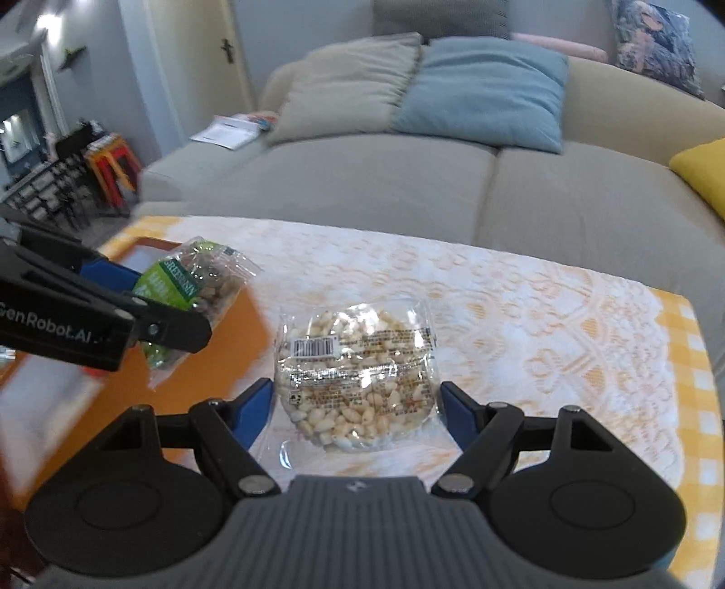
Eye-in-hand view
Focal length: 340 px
Say which is more distant from the camera: pixel 429,140 or pixel 483,258.
Pixel 429,140
How far does pixel 93,180 sit from pixel 429,140? Round it.
304 cm
whats closer to the camera pixel 93,180 or pixel 241,38
Pixel 241,38
Which is nearer to the camera, would you say: pixel 432,390 or pixel 530,234?
Pixel 432,390
Tell me how far into the scene pixel 124,153 sits, measured from the camera. Round it.
197 cm
Report the point-to-point distance between pixel 124,153 and pixel 530,234. Round it.
277 cm
how far pixel 483,258 from pixel 241,38
Round it.
169 cm
